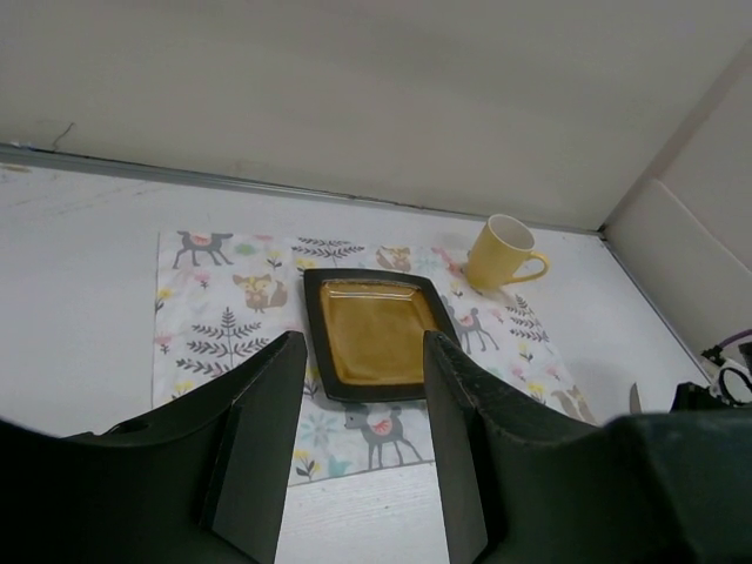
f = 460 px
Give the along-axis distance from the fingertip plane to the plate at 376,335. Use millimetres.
244mm
